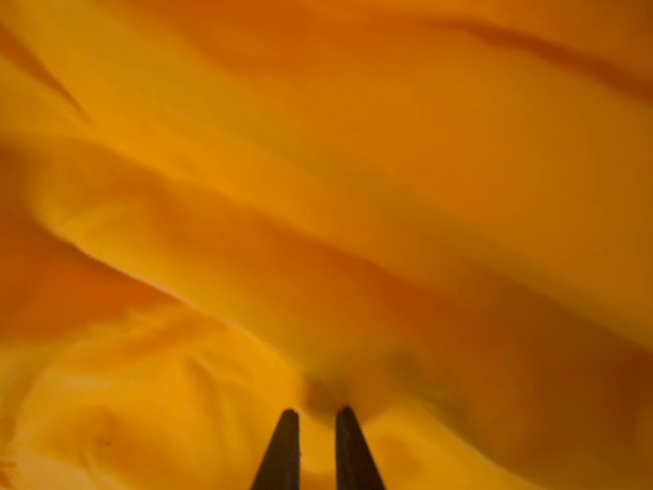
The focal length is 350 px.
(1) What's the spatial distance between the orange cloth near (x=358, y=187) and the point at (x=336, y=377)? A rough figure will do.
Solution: about 0.04 meters
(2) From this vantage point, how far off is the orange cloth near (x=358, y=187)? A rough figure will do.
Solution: about 0.08 meters
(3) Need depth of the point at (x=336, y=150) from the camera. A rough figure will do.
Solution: about 0.08 meters
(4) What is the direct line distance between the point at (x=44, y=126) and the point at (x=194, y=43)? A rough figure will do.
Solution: about 0.05 meters
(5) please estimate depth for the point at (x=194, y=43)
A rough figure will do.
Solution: about 0.07 meters
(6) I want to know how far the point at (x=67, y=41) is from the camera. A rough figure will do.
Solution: about 0.08 meters
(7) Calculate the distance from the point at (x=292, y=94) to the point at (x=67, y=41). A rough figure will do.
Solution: about 0.05 meters
